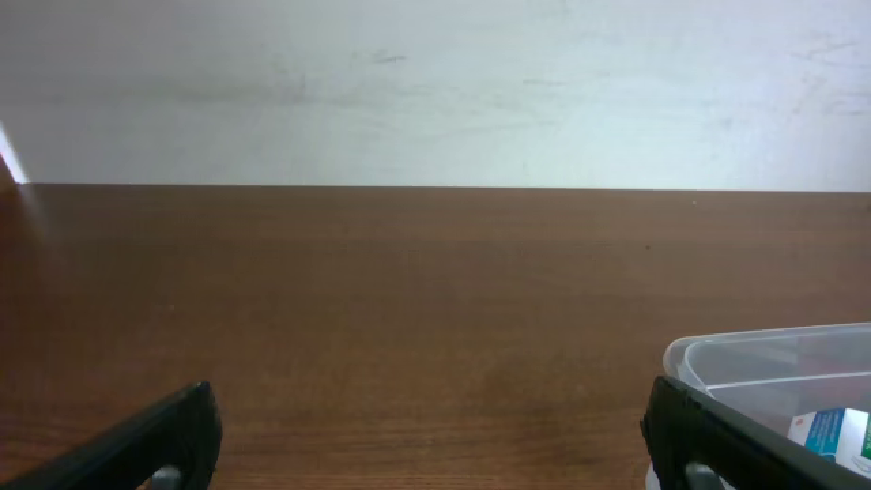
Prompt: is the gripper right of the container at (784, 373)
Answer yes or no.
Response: No.

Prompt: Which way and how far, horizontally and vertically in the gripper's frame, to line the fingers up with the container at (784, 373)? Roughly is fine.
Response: Right 7 in, down 4 in.

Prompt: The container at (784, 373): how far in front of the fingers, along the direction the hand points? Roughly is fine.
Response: Roughly 4 in.

